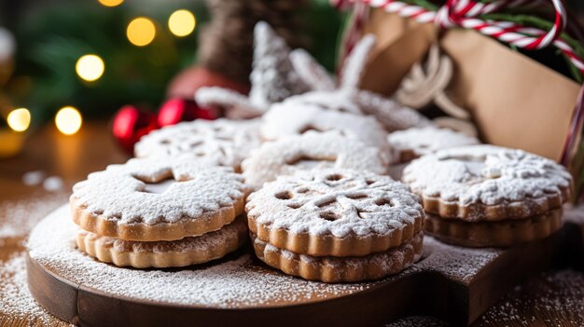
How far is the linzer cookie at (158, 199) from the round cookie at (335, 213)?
6.5 cm
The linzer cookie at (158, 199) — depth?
38.2 cm
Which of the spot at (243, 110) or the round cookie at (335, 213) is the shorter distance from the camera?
the round cookie at (335, 213)
